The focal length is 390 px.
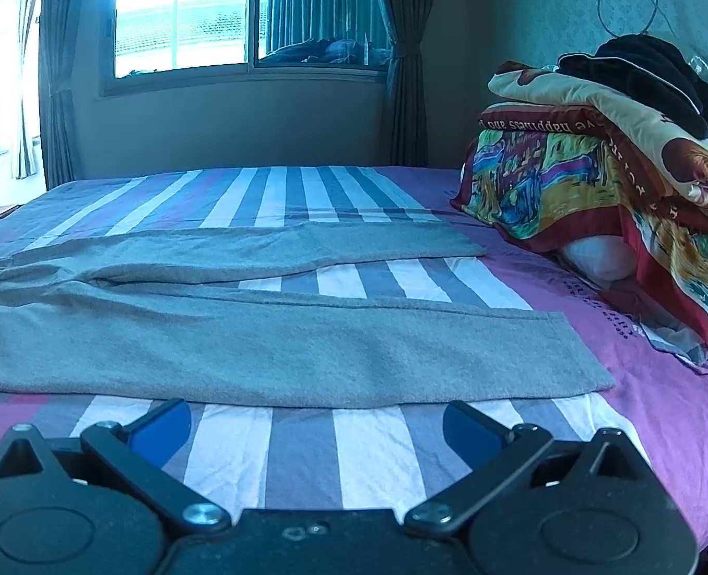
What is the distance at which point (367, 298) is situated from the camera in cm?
45.9

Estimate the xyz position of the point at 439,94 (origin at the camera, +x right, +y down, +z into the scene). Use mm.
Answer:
(477, -1061, 1889)

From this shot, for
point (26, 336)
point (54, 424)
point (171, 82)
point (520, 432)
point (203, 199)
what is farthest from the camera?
point (171, 82)

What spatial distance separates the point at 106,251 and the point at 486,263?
638 mm

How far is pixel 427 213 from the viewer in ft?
2.784

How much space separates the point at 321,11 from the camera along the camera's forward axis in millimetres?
1788

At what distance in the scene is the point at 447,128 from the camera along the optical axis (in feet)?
6.480

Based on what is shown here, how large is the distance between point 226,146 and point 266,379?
1764 millimetres

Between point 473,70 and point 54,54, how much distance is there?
2.245 m

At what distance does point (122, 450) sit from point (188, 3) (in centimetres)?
236.5

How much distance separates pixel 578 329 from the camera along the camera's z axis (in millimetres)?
436

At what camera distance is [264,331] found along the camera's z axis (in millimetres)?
389

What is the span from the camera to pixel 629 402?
1.020 ft

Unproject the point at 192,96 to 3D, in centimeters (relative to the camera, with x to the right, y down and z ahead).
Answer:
(-79.6, -97.6, 165.1)

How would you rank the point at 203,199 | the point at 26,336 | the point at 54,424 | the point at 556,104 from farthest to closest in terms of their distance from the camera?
the point at 203,199 → the point at 556,104 → the point at 26,336 → the point at 54,424

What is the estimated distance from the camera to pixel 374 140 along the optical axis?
1.991 meters

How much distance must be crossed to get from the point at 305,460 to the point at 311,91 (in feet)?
6.361

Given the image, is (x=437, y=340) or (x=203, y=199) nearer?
(x=437, y=340)

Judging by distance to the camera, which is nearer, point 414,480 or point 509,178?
point 414,480

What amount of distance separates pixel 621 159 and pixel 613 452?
61.4 centimetres

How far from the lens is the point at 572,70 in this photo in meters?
0.640

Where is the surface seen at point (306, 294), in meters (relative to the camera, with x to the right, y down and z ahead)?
(-0.056, 0.008, 0.458)

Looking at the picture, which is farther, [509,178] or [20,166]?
[20,166]
